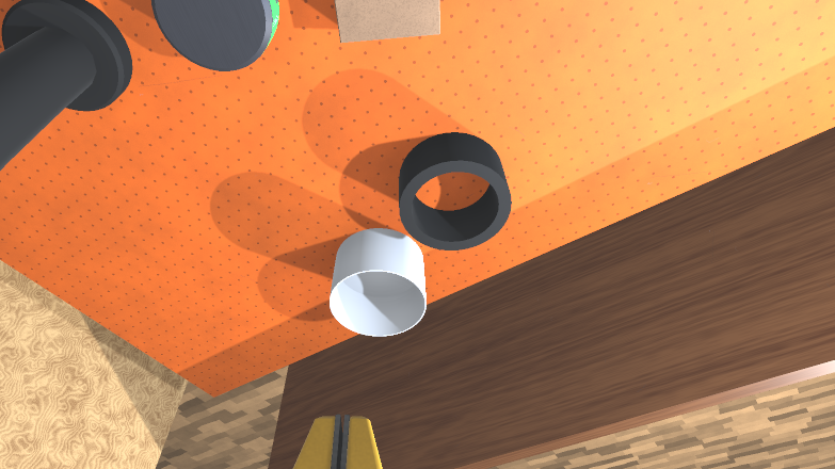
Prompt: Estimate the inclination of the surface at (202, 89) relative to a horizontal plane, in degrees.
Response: About 0 deg.

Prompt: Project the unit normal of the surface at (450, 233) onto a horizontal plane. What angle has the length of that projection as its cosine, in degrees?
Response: About 0 deg.

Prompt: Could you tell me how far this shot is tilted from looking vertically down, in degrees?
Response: About 40 deg.

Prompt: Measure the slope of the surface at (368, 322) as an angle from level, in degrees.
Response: About 90 deg.

